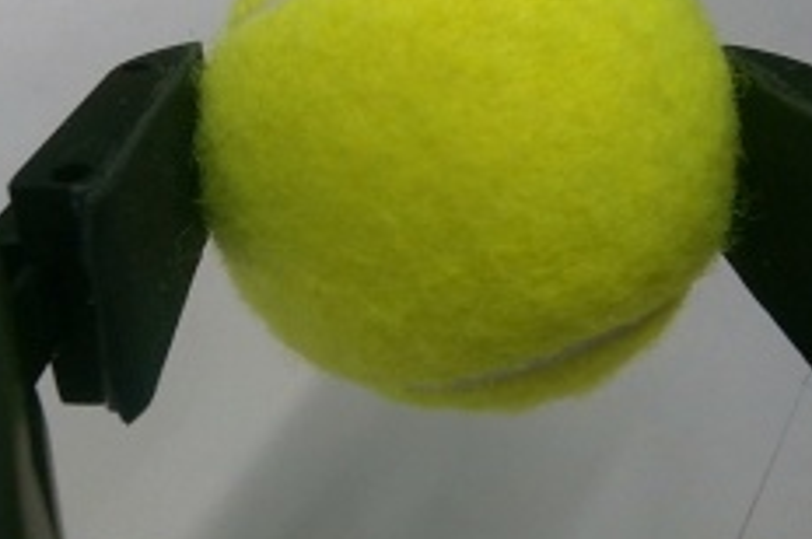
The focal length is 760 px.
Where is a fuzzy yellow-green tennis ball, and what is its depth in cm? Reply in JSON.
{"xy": [470, 131], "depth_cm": 8.2}
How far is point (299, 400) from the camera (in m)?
0.182
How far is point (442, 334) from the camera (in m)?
0.087
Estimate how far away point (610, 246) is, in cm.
8.5
